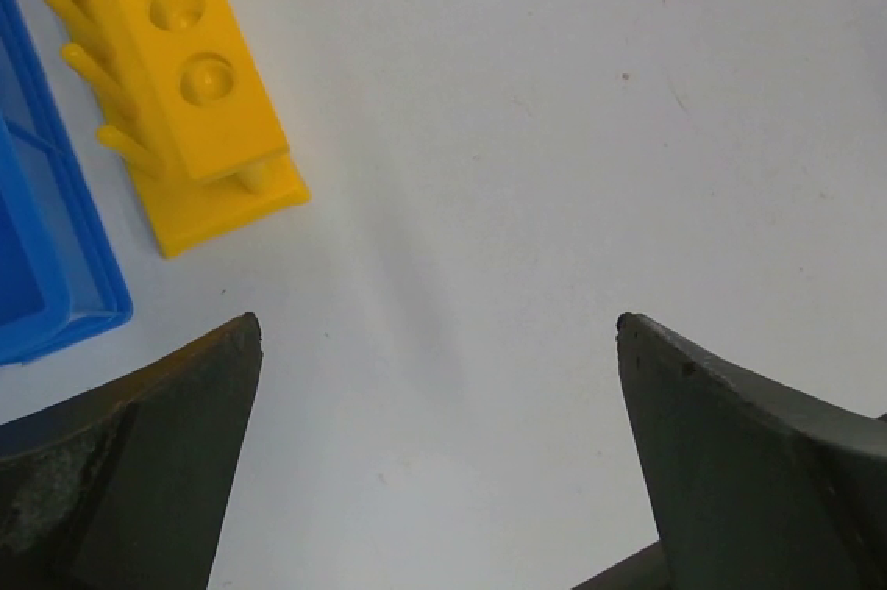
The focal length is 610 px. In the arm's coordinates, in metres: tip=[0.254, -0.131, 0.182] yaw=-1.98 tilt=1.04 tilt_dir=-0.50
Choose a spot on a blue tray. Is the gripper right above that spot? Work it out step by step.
Blue tray: at (0, 150)
Going straight down, the gripper lands at: (390, 345)
Offset right in the picture ~ -0.147 m
Offset up in the picture ~ 0.067 m
Picture right, in the arm's axes = (cos(yaw), sin(yaw)) = (cos(-1.98), sin(-1.98)) = (-0.398, -0.917)
Picture up, in the arm's axes = (-sin(yaw), cos(yaw)) = (0.917, -0.398)
Move = offset right * picture right + offset up * picture up = -0.147 * (-0.398, -0.917) + 0.067 * (0.917, -0.398) = (0.120, 0.108) m
Target = tip + move = (0.254, -0.131) + (0.120, 0.108) = (0.374, -0.023) m
Distance to move = sqrt(0.120**2 + 0.108**2) = 0.161 m
Lined up (within 0.02 m)? 0.161 >= 0.02, so no
